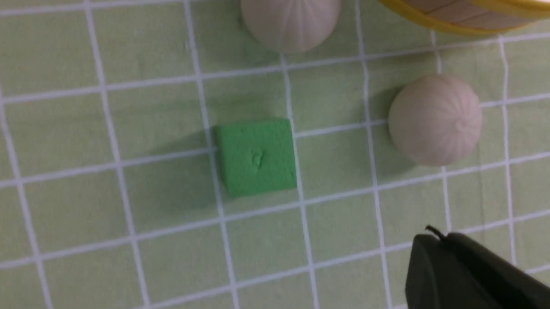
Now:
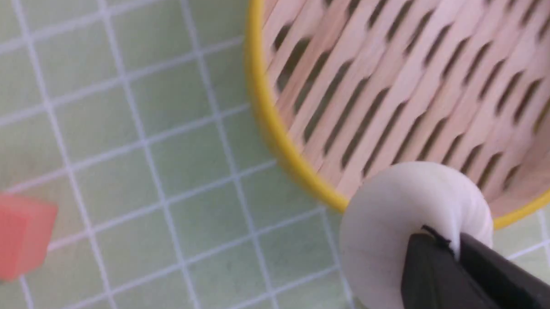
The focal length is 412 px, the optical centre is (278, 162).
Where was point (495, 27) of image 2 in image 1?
out of view
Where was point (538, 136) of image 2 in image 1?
out of view
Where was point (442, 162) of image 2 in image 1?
out of view
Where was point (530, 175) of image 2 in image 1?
out of view
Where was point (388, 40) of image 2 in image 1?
out of view
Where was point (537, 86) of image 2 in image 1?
out of view
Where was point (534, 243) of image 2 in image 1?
[546, 93]
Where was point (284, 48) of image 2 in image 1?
out of view
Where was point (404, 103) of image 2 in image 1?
out of view
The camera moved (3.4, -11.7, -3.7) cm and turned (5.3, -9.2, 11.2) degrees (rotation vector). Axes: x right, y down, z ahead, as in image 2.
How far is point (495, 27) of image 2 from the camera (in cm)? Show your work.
In image 1: out of view, so can't triangulate
Depth ≈ 25.3 cm
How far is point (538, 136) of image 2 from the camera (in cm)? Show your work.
In image 1: out of view, so can't triangulate
Depth ≈ 26.0 cm
